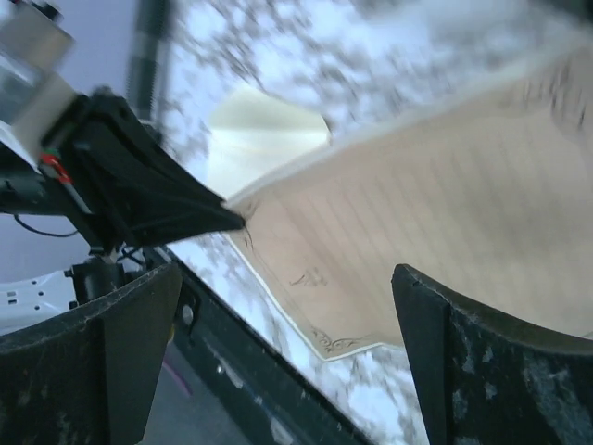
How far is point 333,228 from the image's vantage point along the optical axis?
27.5 centimetres

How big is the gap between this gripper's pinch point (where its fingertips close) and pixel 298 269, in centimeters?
15.2

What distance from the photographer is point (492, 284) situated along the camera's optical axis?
0.855ft

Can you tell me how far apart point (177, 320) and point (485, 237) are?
485 mm

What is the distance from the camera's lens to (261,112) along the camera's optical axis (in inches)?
17.17

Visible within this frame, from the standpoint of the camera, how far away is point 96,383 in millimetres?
89

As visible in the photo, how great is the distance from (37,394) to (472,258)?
26.9 centimetres

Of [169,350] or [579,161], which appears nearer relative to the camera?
[579,161]

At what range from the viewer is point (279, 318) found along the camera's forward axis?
1.381 feet

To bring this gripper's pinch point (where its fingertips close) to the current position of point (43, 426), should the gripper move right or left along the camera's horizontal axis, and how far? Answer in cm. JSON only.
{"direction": "left", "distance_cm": 4.5}

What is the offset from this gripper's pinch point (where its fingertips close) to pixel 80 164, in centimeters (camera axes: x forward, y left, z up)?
(6.2, 12.3, 5.5)

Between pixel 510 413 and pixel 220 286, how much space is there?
0.466 m

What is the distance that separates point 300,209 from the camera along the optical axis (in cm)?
27.0

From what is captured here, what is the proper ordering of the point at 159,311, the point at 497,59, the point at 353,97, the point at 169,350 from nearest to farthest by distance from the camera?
the point at 159,311 → the point at 497,59 → the point at 353,97 → the point at 169,350

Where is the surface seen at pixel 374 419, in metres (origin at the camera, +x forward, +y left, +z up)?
(0.332, -0.070, -0.179)

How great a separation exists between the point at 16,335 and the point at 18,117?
15.3cm

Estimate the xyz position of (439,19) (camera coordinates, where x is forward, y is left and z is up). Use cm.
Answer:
(28.4, -11.1, 16.2)

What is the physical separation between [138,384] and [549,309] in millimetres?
248

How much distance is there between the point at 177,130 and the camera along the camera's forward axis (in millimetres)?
585

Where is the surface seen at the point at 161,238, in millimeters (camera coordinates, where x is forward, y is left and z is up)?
(273, 104, -10)

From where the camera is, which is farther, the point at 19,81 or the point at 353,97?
the point at 353,97

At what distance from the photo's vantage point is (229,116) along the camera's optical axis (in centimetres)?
48.3

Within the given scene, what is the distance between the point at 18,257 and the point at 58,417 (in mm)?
803

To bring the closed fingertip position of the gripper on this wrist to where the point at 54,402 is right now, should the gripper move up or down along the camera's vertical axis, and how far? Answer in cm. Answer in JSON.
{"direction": "down", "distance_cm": 1.7}

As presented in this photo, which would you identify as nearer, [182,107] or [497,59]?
[497,59]

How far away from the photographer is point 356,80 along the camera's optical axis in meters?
0.340

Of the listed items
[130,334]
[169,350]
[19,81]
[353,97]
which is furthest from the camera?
[169,350]
